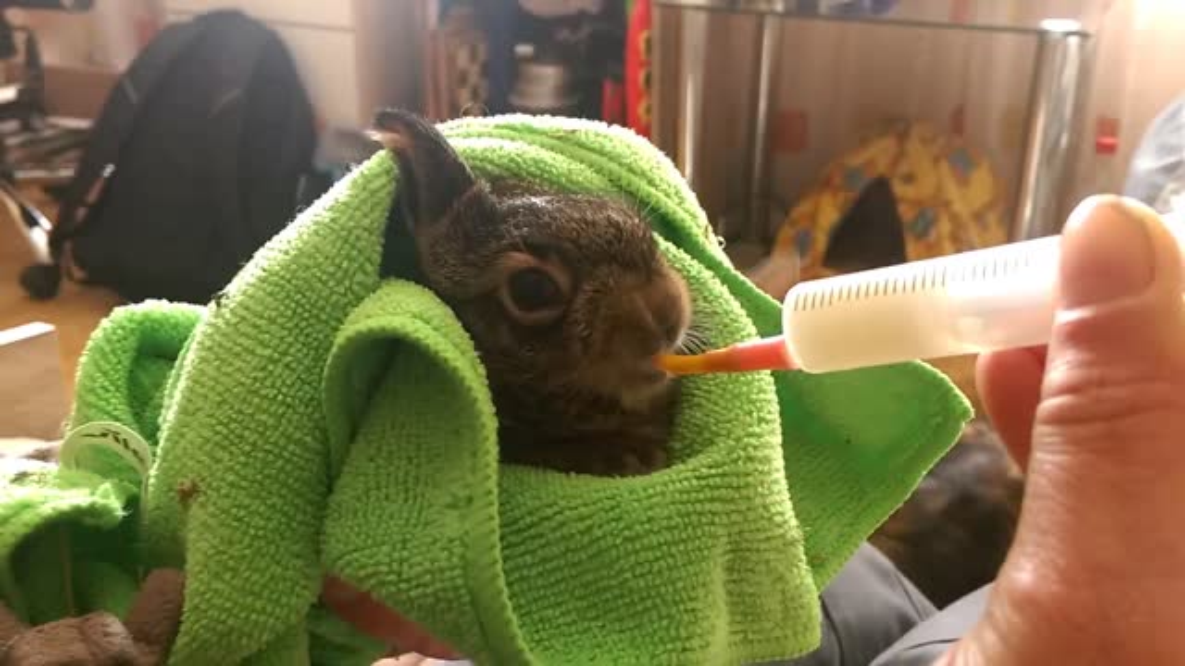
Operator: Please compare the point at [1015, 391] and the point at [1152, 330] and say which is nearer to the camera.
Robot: point at [1152, 330]
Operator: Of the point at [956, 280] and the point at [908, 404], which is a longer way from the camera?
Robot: point at [908, 404]
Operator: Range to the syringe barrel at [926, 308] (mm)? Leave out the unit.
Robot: 393
